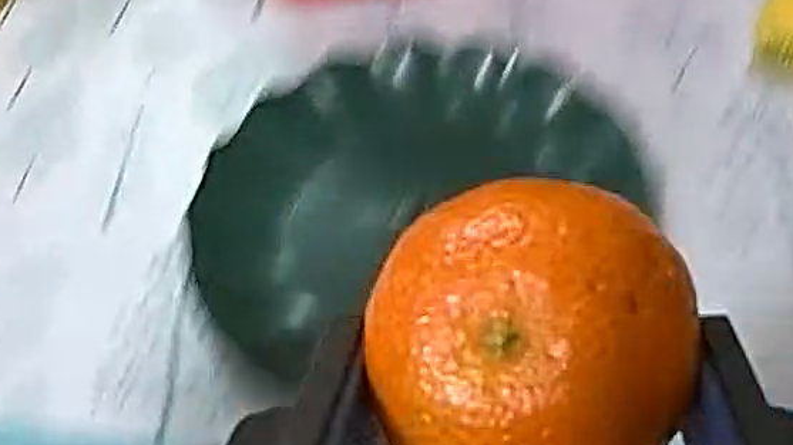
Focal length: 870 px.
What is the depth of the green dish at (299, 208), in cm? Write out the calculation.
Physical size ≈ 23.3 cm
Edge pixels: (193, 278), (587, 93)
Size in pixels = √((587 - 193)² + (278 - 93)²) = 435 px
Distance from the camera = focal length × physical size / size in pixels = 870 × 23.3 / 435 = 46.6 cm
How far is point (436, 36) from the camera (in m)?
0.560
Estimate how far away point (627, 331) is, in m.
0.101
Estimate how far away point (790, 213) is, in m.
0.447
